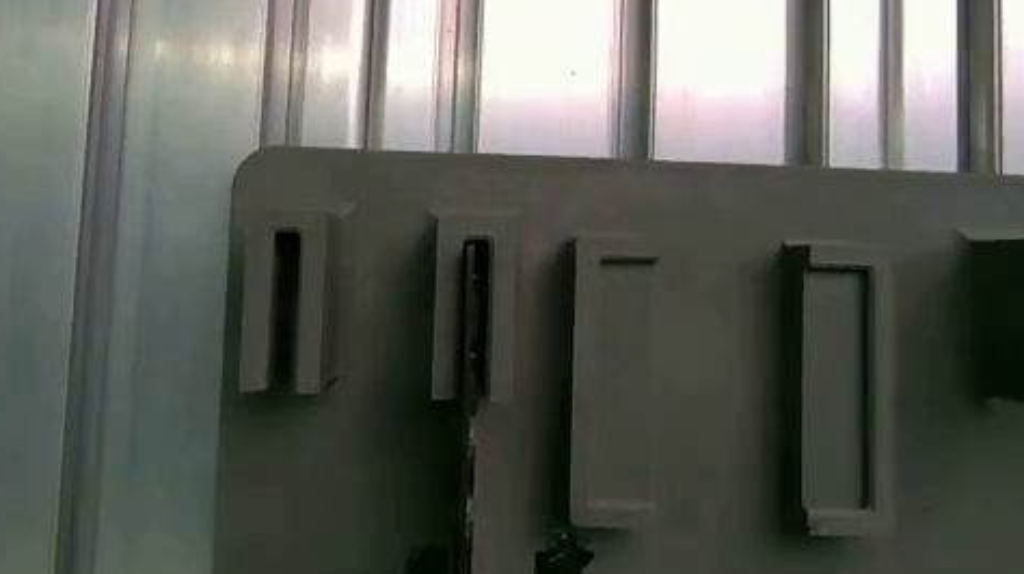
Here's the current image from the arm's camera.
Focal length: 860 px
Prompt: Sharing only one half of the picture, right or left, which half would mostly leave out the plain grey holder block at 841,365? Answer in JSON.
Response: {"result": "left"}

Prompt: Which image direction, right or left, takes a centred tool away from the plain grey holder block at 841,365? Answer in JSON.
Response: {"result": "left"}

